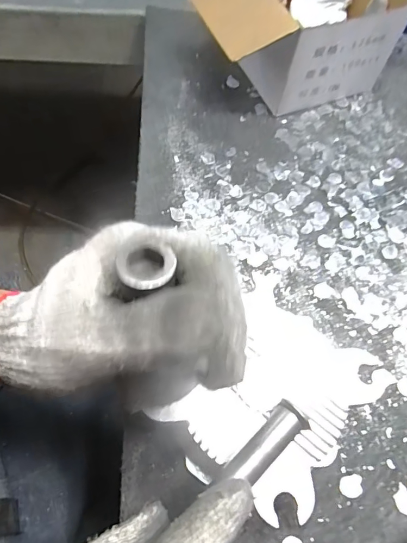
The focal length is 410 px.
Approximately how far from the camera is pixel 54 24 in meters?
0.575

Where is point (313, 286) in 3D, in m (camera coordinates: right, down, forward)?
(0.099, 0.014, 0.380)

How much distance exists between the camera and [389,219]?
424mm

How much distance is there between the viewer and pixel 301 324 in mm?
320

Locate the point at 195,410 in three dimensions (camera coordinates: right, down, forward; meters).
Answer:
(-0.006, 0.094, 0.276)

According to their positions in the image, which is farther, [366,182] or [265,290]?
[366,182]

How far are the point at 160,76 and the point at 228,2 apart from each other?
10.9cm

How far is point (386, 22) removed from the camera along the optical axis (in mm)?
427

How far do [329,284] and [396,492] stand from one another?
0.563ft

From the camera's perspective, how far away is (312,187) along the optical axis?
0.436 m

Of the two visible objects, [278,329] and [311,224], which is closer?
[278,329]

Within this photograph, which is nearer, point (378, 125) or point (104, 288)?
point (104, 288)

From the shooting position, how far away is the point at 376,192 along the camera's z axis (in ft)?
1.441

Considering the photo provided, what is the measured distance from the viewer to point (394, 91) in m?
0.518

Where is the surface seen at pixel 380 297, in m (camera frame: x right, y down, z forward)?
(0.159, 0.024, 0.382)

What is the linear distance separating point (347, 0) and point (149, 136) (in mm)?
285

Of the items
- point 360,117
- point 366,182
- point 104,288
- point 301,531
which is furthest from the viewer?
point 360,117

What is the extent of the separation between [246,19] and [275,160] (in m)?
0.137

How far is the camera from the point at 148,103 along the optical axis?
47.5 centimetres

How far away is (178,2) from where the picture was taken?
22.32 inches

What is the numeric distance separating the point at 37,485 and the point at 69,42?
1.874 feet

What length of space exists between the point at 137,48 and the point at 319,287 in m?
0.452

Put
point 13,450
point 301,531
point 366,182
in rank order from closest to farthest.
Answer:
1. point 301,531
2. point 13,450
3. point 366,182
